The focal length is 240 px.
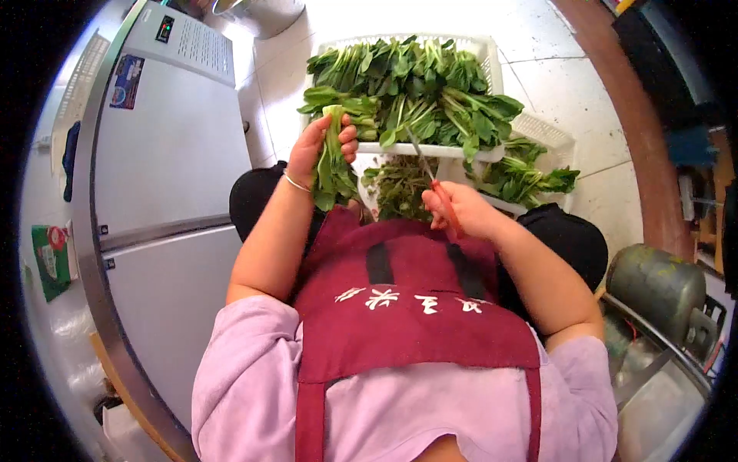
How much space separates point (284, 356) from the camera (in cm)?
16.1

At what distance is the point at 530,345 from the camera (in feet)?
0.603

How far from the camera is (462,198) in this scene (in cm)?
29.8

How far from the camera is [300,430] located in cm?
11.4

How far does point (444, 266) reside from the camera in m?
0.355

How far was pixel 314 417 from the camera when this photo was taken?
4.89 inches

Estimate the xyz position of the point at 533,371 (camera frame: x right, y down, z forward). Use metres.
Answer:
(0.140, 0.120, 0.160)

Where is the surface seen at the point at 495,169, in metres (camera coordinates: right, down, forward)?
(0.376, -0.237, 0.696)

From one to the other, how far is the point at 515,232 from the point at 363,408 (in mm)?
267

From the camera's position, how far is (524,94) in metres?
0.652

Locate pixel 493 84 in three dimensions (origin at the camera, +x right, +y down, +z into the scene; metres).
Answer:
(0.238, -0.334, 0.382)

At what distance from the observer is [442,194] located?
294 millimetres

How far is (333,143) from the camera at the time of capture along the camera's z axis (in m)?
0.298
